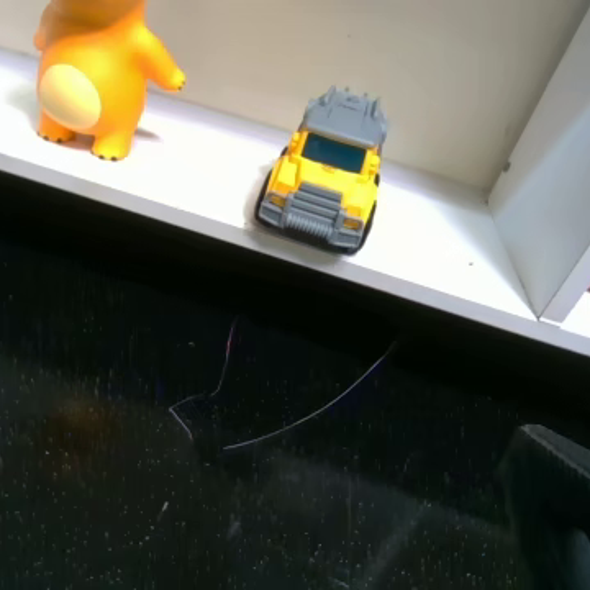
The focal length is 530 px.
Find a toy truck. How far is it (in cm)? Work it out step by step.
Location: (315, 205)
Edges: (284, 152), (379, 182)
Span in the image = √((379 − 284)² + (182 − 152)²) = 100 px
Real span ≈ 5.2 cm
Depth = focal length × real span ÷ span in the image = 530 × 5.2 ÷ 100 = 27.6 cm
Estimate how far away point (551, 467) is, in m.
0.09
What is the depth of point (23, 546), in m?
0.23
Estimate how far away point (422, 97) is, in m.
0.42
